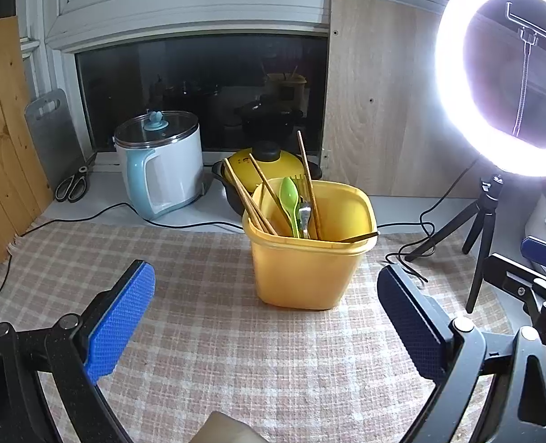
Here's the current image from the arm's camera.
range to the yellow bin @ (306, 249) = 10.5 in.
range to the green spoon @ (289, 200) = 13.1 in.
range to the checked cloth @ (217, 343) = 12.4 in.
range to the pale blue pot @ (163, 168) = 17.2 in.
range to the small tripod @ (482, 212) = 12.2 in.
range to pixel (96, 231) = 17.4 in.
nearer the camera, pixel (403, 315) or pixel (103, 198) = Pixel (403, 315).
